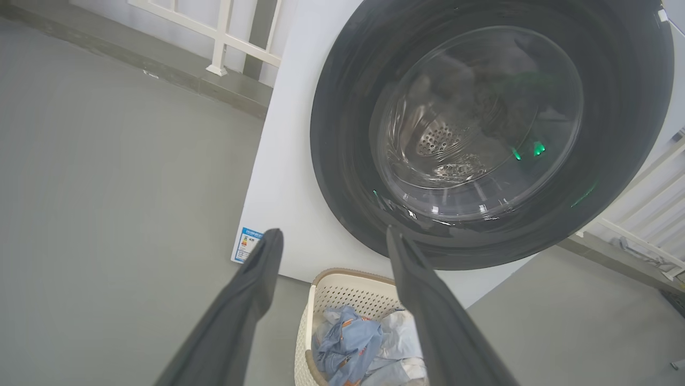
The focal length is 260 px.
camera range gap the white railing at 221,38 over the point at 398,221 (cm) = 52.6
camera range gap the darker kerb at 230,91 over the point at 352,86 (cm) = 64.6
camera range gap the point at 185,22 over the point at 321,282 (cm) = 46.3
camera range gap the point at 535,338 over the point at 211,271 (cm) = 25.9
